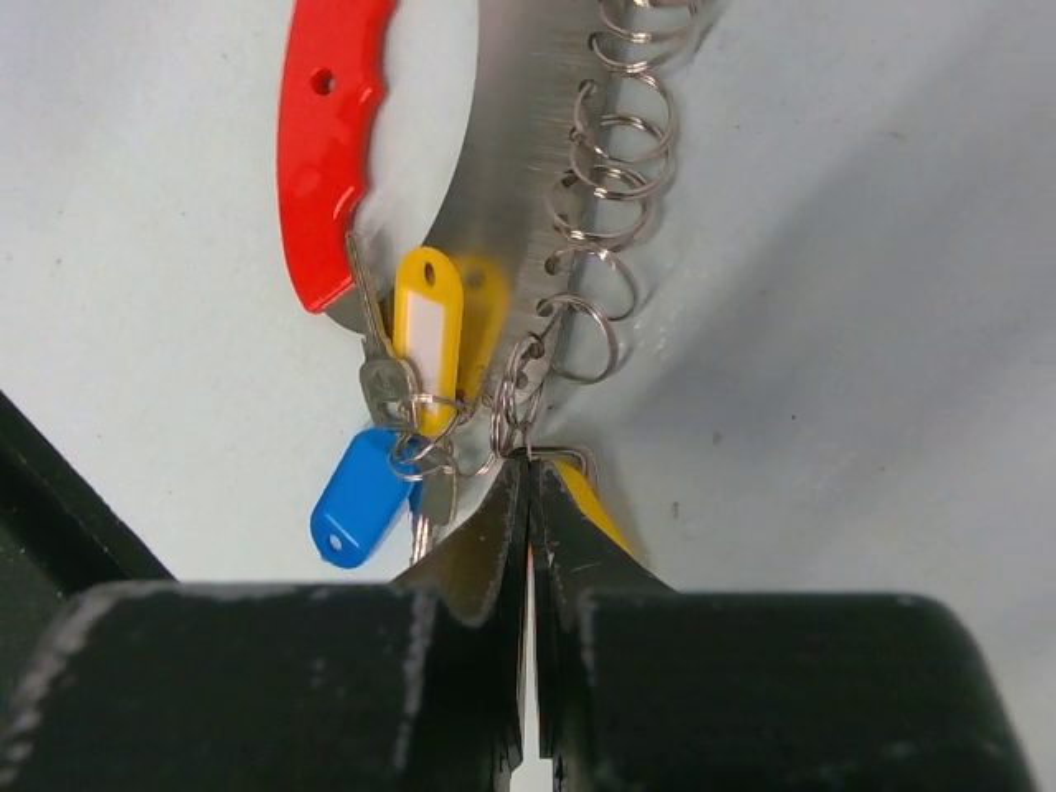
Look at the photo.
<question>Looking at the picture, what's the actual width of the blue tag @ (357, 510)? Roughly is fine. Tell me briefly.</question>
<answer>Approximately 2 cm.</answer>
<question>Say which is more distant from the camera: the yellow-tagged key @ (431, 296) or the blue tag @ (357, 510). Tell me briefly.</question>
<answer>The farther one is the blue tag.</answer>
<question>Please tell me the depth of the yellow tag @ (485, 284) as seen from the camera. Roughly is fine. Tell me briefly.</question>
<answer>Approximately 16 cm.</answer>
